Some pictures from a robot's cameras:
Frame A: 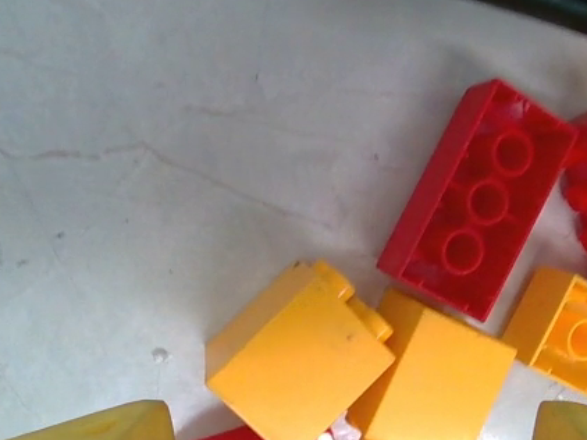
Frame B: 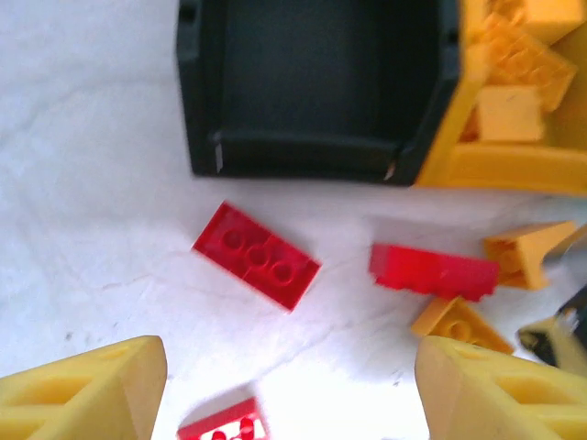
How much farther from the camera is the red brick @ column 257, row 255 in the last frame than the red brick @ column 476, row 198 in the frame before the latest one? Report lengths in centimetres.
3.6 centimetres

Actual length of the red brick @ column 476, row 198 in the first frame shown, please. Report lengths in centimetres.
around 6.4 centimetres

